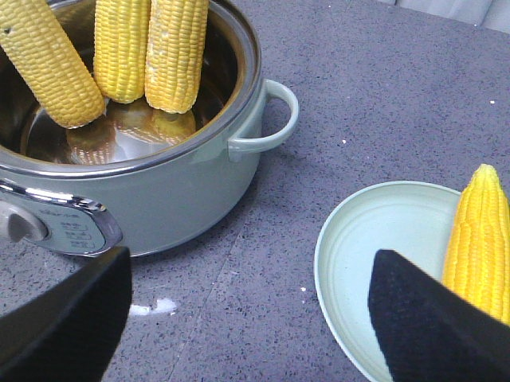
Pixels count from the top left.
Horizontally, the cream plate is offset from the gripper to the right.
The estimated depth of the cream plate from the camera is 0.374 metres.
